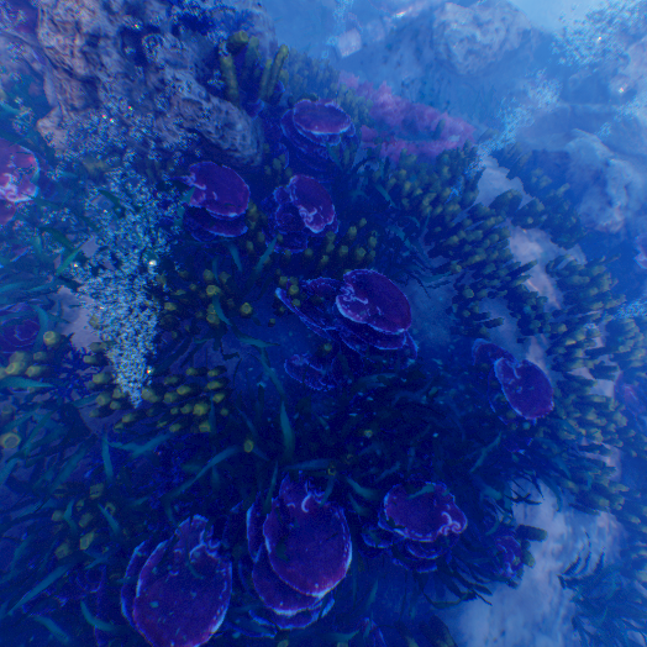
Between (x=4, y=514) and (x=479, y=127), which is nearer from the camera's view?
(x=4, y=514)

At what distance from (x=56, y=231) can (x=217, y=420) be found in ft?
8.75

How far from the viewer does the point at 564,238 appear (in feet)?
26.2

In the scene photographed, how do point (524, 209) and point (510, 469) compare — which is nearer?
point (510, 469)

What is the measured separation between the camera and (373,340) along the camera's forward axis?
499 cm

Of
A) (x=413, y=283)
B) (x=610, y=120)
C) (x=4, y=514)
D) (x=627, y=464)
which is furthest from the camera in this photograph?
(x=610, y=120)

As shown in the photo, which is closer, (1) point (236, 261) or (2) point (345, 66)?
(1) point (236, 261)

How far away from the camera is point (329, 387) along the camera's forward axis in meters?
5.23

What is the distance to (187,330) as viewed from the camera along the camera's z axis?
16.4 feet

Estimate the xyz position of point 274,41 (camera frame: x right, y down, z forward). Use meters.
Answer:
(-0.82, -4.86, 6.67)

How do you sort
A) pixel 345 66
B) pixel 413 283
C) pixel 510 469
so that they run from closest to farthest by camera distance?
pixel 510 469, pixel 413 283, pixel 345 66

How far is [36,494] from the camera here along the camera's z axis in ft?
15.7

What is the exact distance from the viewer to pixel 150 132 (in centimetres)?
496

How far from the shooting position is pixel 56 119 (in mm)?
5294

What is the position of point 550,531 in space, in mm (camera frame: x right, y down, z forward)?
(3940, 3588, 6760)

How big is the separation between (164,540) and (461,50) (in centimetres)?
1292

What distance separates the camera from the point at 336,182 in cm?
610

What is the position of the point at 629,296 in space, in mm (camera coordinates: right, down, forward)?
(7432, -660, 9154)

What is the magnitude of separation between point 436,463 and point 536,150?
8.60m

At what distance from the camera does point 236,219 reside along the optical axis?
518 centimetres

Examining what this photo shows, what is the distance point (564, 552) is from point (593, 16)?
46.8 feet

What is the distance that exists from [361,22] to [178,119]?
393 inches

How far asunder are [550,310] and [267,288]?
5738 mm
